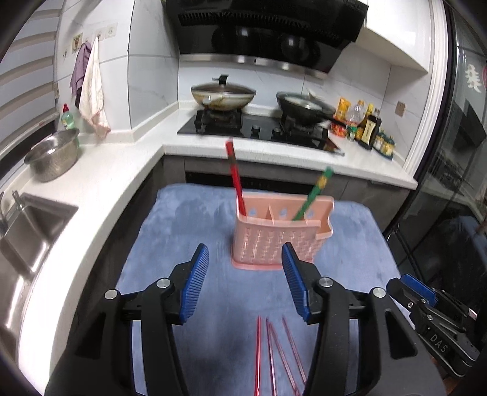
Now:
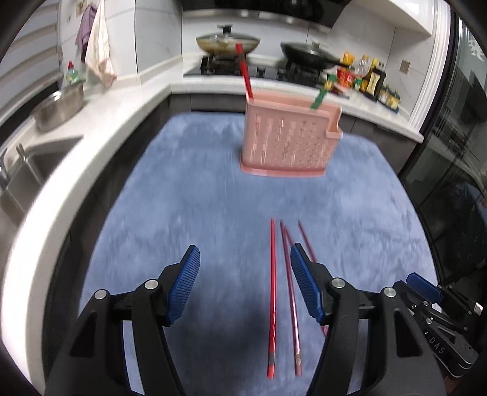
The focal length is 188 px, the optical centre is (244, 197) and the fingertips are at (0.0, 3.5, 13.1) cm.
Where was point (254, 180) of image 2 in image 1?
[244, 276]
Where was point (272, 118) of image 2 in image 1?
[261, 231]
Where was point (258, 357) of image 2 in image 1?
out of view
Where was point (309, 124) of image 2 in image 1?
[298, 232]
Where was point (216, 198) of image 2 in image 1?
[208, 296]
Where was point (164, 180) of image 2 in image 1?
[159, 272]
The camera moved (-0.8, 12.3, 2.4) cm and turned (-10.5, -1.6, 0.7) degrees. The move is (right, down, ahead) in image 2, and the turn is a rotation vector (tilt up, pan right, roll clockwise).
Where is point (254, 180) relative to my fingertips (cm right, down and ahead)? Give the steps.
Same point in image 1: (244, 276)
Lens distortion: too large to triangulate
Depth ≈ 35.2 cm
Right of the camera = (x - centre x) × depth / focal length = (254 - 244) × 35.2 / 188 = 1.9 cm
Down from the camera = (y - centre y) × depth / focal length = (180 - 197) × 35.2 / 188 = -3.2 cm
Offset = (right, down, depth) - fingertips = (1.9, -3.2, 35.2) - (0.0, 3.5, 13.1) = (1.9, -6.7, 22.1) cm
Between the fingers? no
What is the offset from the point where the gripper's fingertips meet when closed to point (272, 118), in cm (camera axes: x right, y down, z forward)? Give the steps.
Same point in image 1: (261, 231)
Lens distortion: too large to triangulate
Depth ≈ 27.3 cm
Right of the camera ≈ 4.4 cm
Down from the camera ≈ -12.3 cm
Offset = (right, down, depth) - fingertips = (4.4, -12.3, 27.3) - (0.0, 3.5, 13.1) = (4.4, -15.8, 14.2) cm
Between the fingers? no
